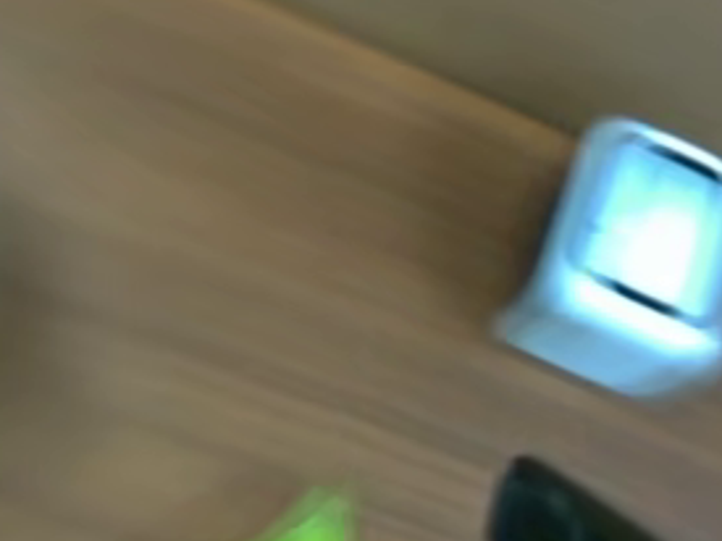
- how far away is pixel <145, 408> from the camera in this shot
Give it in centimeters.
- 42.3 cm
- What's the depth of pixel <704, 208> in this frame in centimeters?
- 50.1 cm
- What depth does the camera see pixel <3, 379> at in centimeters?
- 39.7 cm
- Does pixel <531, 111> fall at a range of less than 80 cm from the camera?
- yes
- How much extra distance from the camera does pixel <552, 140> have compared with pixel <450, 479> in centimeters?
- 11.0 cm
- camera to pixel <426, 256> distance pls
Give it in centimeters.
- 52.1 cm
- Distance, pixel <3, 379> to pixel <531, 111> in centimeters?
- 37.7 cm
